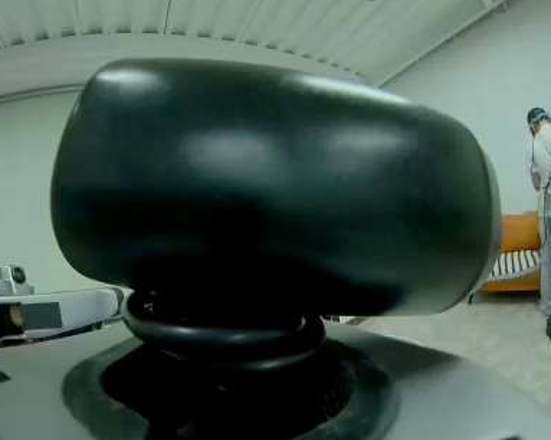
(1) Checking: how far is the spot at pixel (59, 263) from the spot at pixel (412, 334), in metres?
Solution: 2.825m.
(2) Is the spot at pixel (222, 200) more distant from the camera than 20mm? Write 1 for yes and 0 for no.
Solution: 1
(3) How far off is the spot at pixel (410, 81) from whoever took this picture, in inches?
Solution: 96.2in.
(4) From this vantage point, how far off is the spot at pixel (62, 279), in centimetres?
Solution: 107.0cm.
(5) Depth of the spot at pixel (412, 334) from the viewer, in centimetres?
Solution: 167.6cm.
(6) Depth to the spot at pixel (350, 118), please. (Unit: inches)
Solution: 2.0in.
